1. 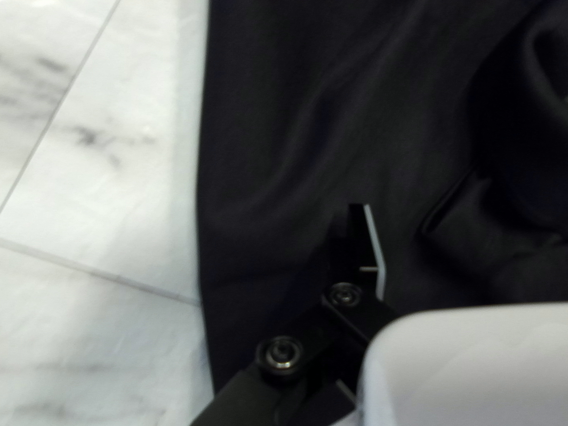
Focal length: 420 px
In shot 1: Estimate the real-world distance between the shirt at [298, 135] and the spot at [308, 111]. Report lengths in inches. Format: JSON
{"answer_in": 0.4}

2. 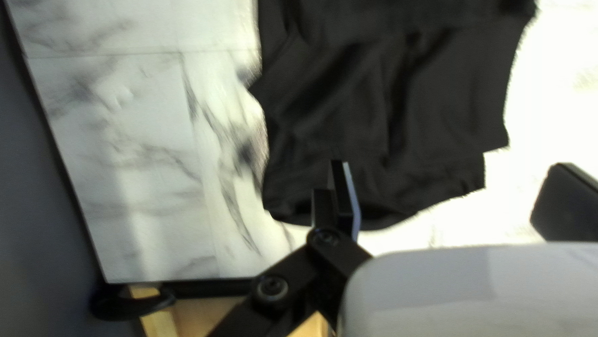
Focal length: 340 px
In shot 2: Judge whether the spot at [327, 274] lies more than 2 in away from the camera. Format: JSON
{"answer": true}

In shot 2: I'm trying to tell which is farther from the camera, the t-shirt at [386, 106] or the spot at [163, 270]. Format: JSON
{"answer": "spot at [163, 270]"}

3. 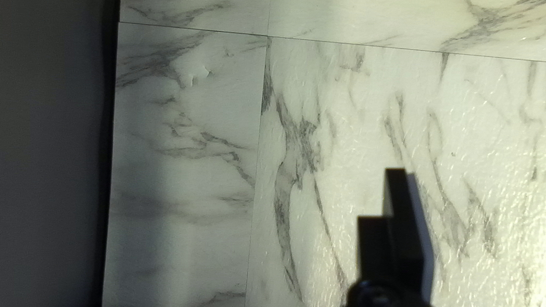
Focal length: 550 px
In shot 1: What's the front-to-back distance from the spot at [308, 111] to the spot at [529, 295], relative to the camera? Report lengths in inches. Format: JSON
{"answer_in": 2.0}

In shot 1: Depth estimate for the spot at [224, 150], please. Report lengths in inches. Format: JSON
{"answer_in": 5.6}

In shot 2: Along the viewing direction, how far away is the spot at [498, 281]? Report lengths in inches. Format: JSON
{"answer_in": 2.7}

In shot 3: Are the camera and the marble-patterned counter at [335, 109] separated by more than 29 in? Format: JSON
{"answer": false}

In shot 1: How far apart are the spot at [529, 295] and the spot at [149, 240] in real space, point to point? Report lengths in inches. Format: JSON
{"answer_in": 7.1}

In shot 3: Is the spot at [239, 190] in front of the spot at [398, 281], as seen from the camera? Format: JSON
{"answer": false}

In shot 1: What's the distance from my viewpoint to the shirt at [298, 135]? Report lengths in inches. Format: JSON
{"answer_in": 5.9}

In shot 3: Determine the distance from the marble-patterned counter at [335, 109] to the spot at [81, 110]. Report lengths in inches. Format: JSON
{"answer_in": 9.9}

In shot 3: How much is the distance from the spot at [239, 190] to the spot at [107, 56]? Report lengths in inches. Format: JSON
{"answer_in": 7.6}

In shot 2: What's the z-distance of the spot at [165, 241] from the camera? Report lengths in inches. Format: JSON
{"answer_in": 17.6}

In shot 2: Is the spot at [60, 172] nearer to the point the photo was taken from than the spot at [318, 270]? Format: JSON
{"answer": false}

